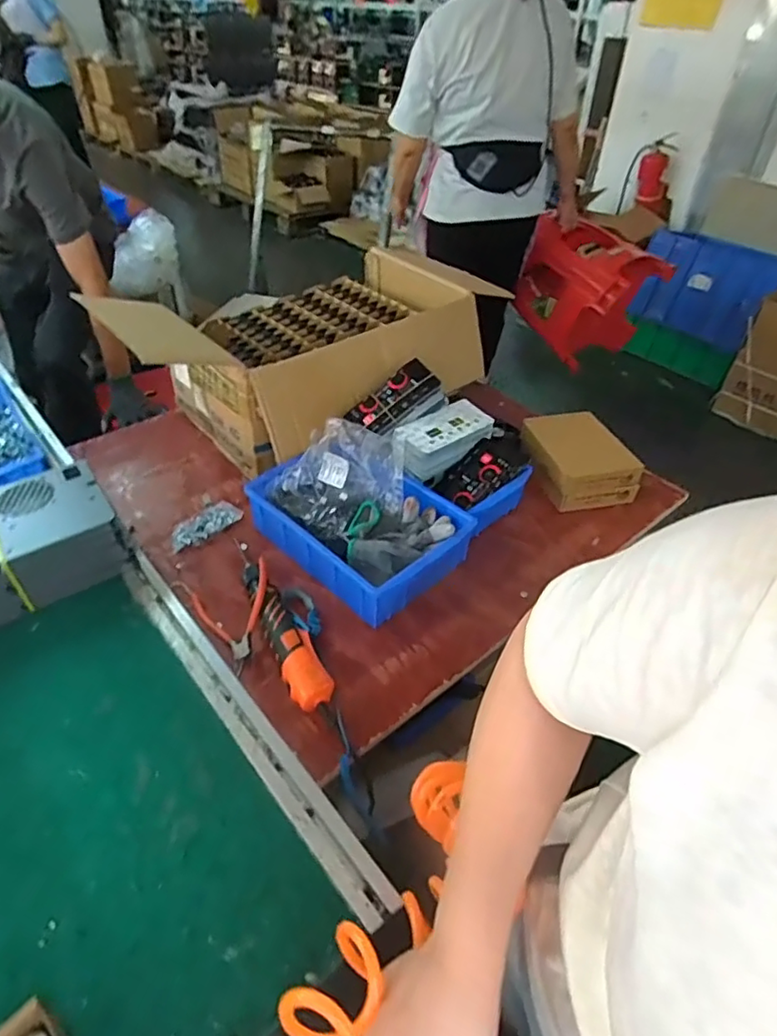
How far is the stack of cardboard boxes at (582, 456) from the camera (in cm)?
97.3
